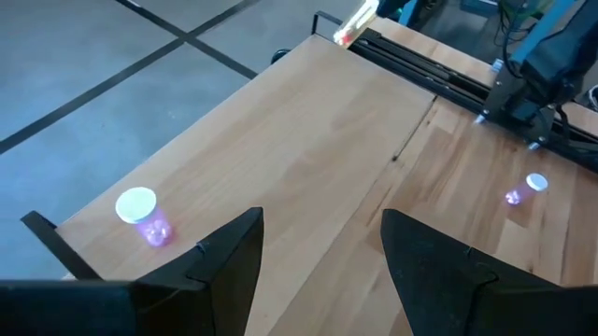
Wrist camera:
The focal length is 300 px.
Straight-line range from the fingertips to the pink bottle at pixel x=140, y=213: sixteen centimetres.
